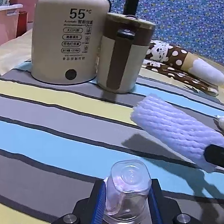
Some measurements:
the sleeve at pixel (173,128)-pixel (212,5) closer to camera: The sleeve at pixel (173,128)
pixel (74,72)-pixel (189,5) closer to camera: Pixel (74,72)
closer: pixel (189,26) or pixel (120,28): Pixel (120,28)
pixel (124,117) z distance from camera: 26.3 cm
